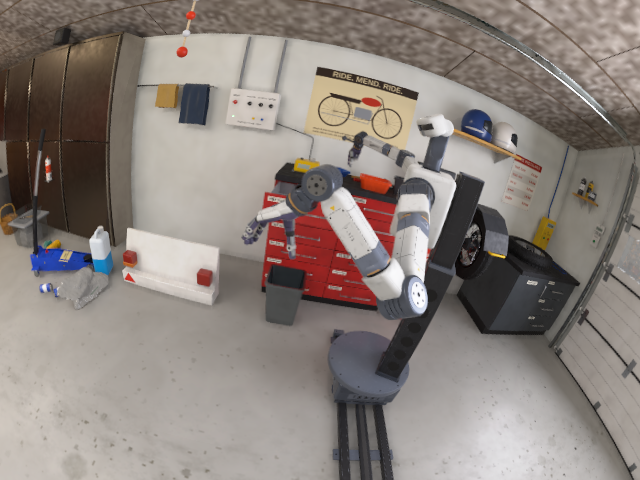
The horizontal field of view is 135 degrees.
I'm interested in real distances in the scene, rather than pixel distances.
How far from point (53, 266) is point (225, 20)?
2411mm

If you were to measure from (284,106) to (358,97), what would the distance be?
586 millimetres

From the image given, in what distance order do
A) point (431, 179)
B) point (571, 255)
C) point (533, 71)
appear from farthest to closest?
point (571, 255) > point (533, 71) > point (431, 179)

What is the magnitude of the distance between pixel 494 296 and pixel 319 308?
154.6 cm

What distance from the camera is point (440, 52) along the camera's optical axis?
1481 millimetres

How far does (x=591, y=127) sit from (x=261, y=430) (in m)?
3.353

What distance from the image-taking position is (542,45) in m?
0.928

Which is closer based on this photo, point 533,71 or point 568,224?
point 533,71

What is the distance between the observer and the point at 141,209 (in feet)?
7.597

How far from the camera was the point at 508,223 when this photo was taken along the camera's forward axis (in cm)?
232.7

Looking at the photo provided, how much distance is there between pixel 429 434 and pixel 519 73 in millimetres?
2423

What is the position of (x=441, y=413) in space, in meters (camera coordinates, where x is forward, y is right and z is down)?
(1.298, 0.733, 1.047)

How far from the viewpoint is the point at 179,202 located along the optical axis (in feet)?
7.512

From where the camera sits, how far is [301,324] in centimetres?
186.4

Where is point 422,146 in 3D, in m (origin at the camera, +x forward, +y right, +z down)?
(2.069, 0.854, -0.779)

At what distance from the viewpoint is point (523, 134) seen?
1952mm

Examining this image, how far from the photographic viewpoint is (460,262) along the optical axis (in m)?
2.062

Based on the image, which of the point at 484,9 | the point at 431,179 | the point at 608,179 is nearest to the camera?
the point at 431,179

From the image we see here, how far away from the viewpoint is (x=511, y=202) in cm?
223.1

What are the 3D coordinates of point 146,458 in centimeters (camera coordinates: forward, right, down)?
(74.7, -76.4, 96.2)

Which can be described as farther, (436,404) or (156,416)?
(436,404)

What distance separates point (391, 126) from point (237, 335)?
192.4 centimetres

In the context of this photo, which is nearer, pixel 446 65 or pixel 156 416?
pixel 156 416
